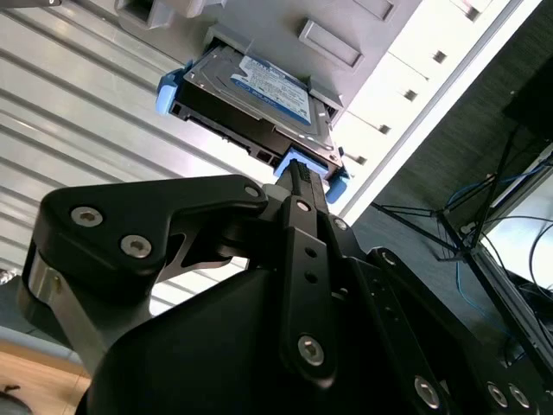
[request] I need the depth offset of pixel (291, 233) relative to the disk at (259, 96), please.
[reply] Around -11.5 centimetres
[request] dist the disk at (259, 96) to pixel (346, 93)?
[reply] Around 13.8 centimetres
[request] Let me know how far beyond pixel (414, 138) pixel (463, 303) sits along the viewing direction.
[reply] Around 129.7 centimetres
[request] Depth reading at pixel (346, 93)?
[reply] Around 32.0 centimetres
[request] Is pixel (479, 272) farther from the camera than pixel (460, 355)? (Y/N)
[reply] Y
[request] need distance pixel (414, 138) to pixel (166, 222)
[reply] Around 32.4 centimetres
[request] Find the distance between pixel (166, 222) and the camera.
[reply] Around 8.3 centimetres
